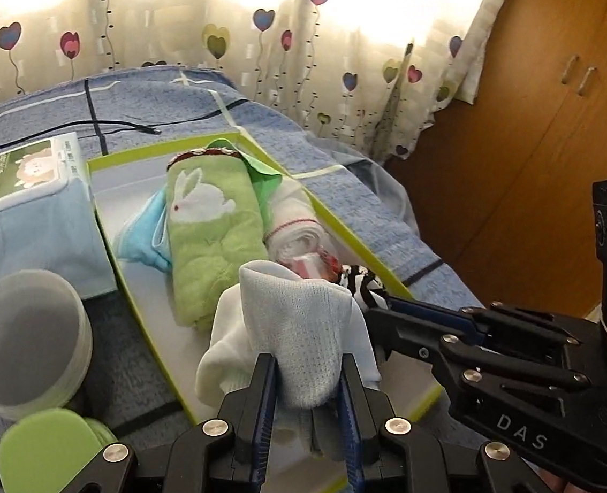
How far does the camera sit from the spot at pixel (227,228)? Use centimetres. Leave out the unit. 18.8
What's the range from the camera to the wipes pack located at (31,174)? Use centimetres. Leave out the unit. 14.6
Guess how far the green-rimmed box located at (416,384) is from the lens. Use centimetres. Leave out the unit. 19.6
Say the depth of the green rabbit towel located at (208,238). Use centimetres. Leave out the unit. 18.5
